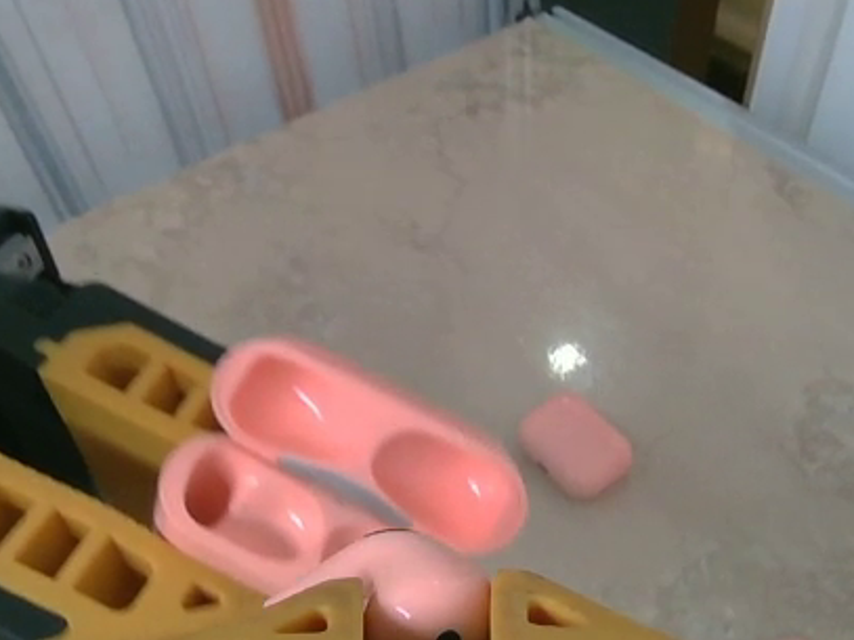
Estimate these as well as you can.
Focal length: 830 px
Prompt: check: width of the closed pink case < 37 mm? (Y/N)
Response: N

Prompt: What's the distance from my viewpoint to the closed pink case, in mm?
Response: 448

